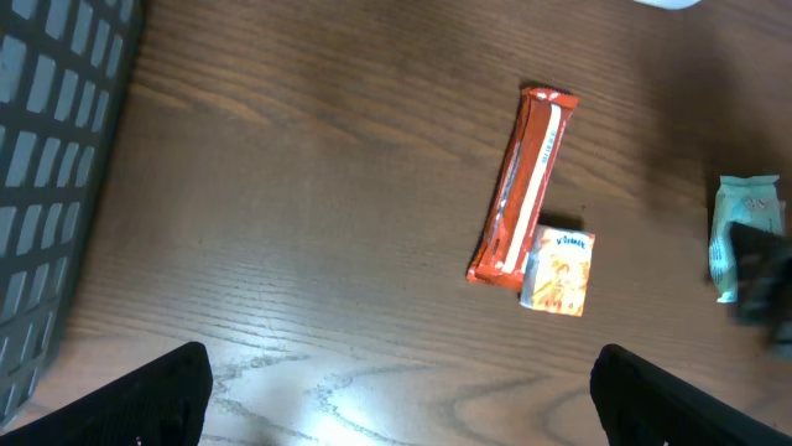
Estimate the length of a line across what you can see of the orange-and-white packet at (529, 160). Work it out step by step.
Real size ≈ 17.8 cm
Edge pixels: (493, 284), (551, 90)
Size in pixels = √((551 − 493)² + (284 − 90)²) = 202 px
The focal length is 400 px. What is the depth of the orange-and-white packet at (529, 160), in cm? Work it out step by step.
Distance = focal length × real size ÷ size in pixels = 400 × 17.8 ÷ 202 = 35.2 cm
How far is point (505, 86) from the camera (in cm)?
35.9
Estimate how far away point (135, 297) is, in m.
0.308
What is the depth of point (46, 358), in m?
0.290
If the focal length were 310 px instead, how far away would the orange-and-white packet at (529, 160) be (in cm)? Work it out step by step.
Distance = focal length × real size ÷ size in pixels = 310 × 17.8 ÷ 202 = 27.3 cm
